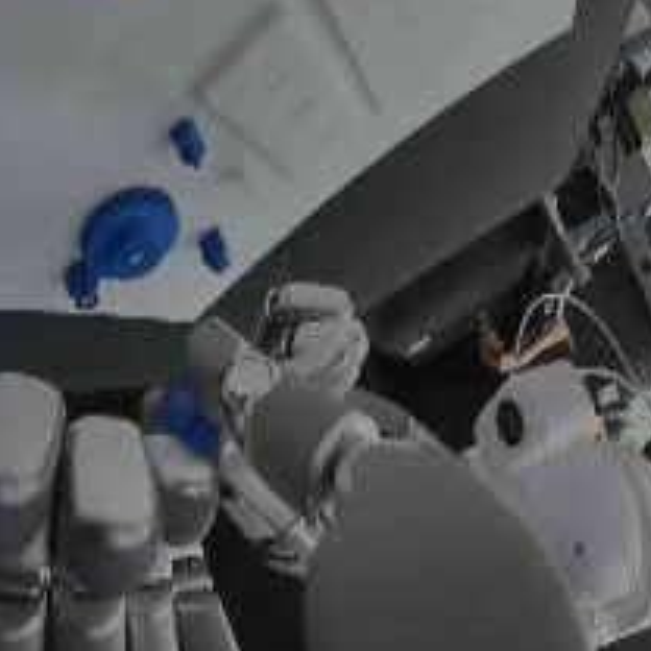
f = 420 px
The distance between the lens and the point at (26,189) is 6.6 in.
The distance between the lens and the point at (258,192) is 11.3 in.
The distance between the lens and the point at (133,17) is 5.4 in.
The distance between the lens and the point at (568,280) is 44.8 in.
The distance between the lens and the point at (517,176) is 20.1 in.
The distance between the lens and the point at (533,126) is 15.9 in.
